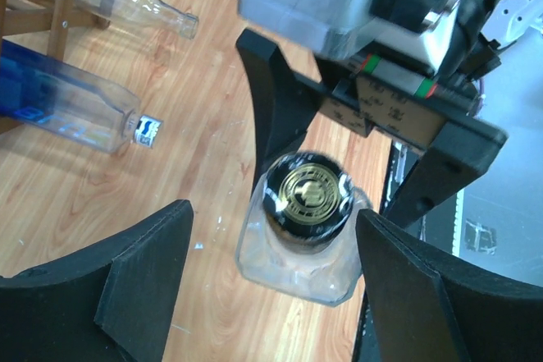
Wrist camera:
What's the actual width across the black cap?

27 mm

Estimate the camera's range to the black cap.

107 mm

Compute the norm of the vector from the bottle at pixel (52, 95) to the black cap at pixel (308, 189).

351 mm

